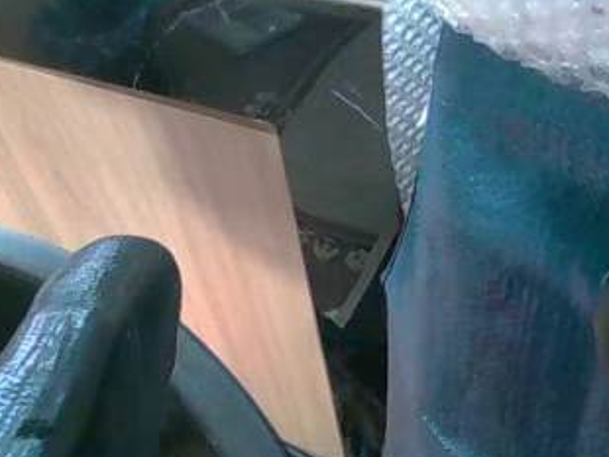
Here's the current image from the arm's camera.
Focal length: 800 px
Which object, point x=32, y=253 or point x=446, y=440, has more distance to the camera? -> point x=446, y=440
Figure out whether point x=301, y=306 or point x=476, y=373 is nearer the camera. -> point x=476, y=373
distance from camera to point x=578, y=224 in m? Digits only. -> 0.237
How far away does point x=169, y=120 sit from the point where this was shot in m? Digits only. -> 0.519
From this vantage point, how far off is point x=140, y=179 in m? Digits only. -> 0.592
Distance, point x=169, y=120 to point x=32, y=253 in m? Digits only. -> 0.348
